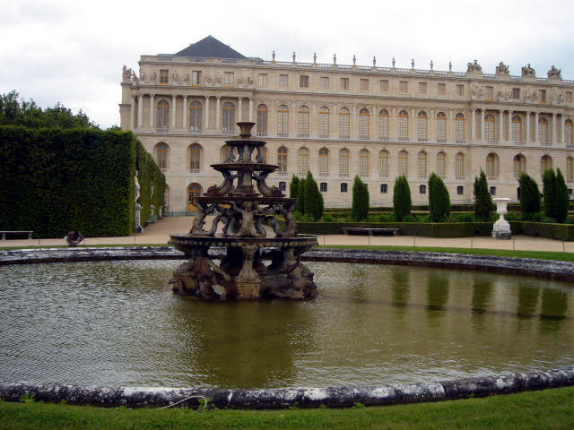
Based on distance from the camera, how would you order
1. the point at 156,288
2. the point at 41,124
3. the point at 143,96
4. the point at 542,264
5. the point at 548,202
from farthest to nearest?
the point at 143,96
the point at 41,124
the point at 548,202
the point at 542,264
the point at 156,288

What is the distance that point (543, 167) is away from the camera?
198ft

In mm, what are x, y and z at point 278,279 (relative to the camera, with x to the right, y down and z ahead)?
(-185, 1410, 10367)

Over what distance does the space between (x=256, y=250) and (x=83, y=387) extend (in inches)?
251

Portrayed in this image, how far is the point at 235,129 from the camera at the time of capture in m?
53.9

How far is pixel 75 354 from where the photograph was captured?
5855mm

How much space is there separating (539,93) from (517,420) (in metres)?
65.8

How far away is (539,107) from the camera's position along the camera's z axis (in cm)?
5938

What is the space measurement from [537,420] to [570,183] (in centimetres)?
6638

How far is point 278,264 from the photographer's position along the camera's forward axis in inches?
440

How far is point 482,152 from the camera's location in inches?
2298

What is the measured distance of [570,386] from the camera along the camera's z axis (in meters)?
4.48

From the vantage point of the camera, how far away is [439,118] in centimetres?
5816

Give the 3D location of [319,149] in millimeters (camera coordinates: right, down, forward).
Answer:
(3833, -7719, 56000)

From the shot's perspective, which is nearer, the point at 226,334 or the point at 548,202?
the point at 226,334

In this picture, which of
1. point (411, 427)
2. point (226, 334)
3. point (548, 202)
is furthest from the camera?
point (548, 202)

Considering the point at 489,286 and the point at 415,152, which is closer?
the point at 489,286

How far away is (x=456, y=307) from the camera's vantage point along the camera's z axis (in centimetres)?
895

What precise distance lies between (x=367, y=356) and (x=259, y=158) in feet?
21.0

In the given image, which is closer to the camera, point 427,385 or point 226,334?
point 427,385

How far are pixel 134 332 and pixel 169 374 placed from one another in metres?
1.99

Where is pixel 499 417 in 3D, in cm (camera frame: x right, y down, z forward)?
(170, 162, 383)

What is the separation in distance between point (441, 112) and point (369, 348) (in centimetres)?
5649
